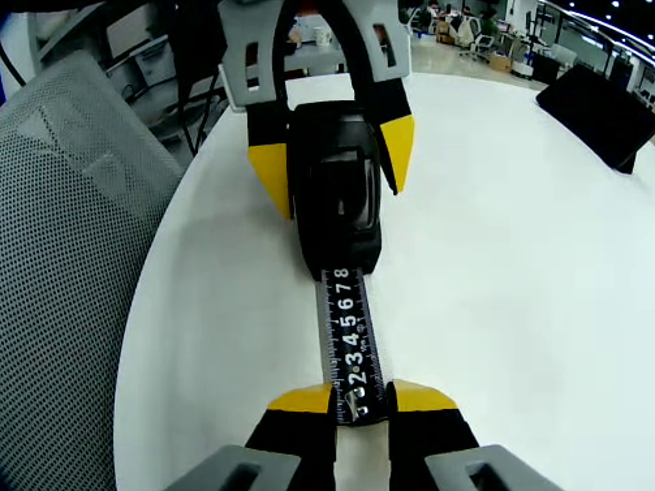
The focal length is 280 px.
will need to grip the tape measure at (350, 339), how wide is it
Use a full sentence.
The real-world width of the tape measure at (350, 339) is close to 2.4 centimeters.
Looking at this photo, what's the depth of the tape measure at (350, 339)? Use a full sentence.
The range from the camera to the tape measure at (350, 339) is 13.1 centimeters.
